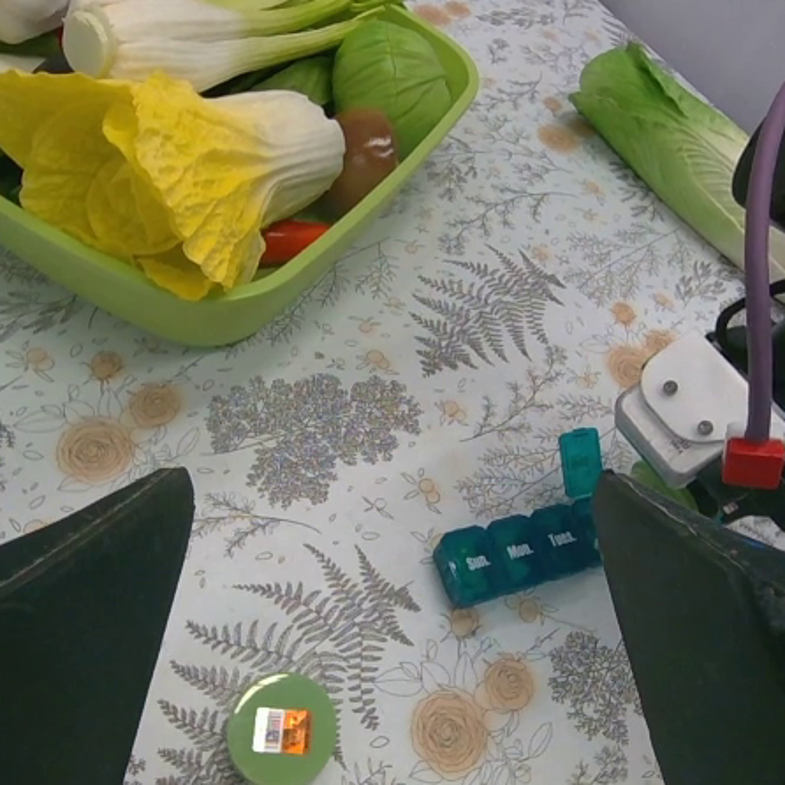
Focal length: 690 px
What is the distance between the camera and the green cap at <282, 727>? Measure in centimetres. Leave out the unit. 30.7
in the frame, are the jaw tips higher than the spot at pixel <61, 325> no
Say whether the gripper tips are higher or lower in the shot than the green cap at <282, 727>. higher
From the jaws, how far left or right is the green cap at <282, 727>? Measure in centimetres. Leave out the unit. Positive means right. -5.1
